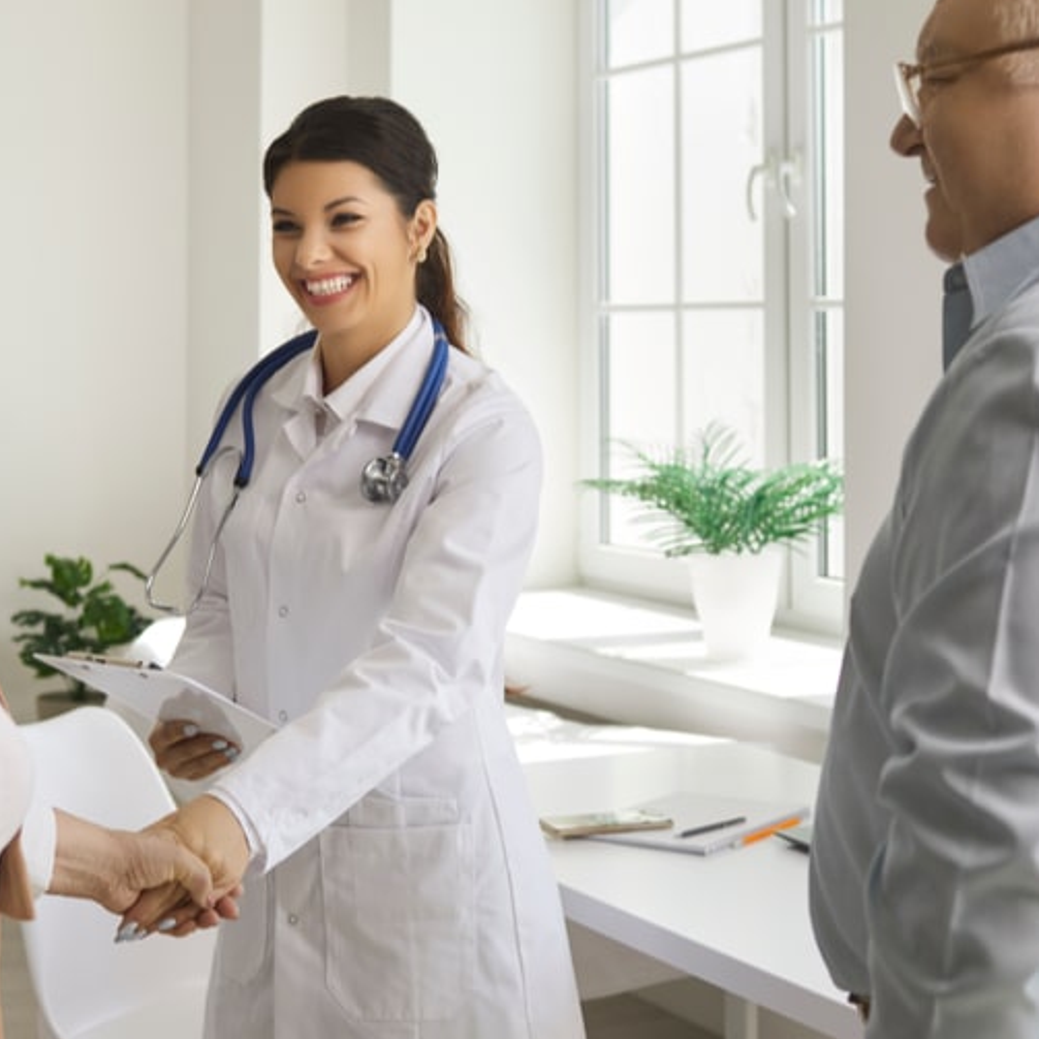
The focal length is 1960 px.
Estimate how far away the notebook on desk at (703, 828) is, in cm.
263.5
